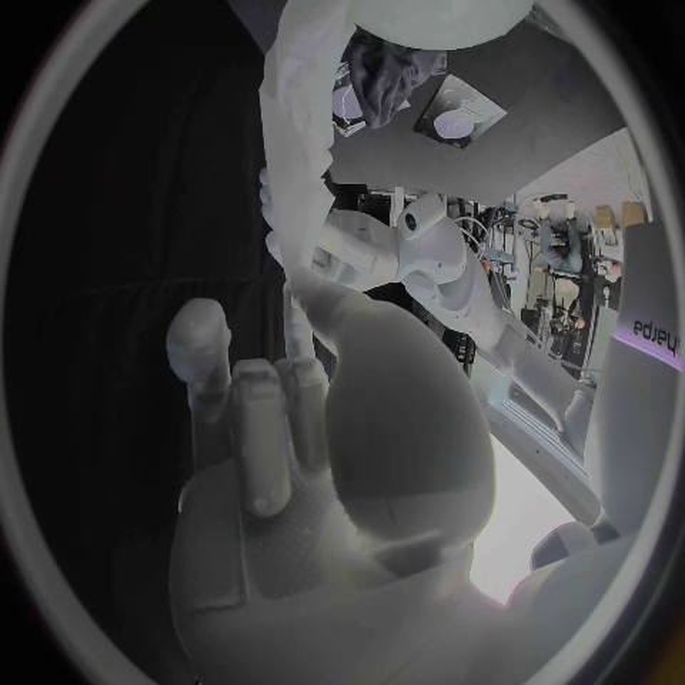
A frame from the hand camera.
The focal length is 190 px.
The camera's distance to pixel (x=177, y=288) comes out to 14 in.
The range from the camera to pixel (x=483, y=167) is 13 in.
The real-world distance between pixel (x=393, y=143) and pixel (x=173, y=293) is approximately 24 in.
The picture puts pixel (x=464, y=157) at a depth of 13 in.
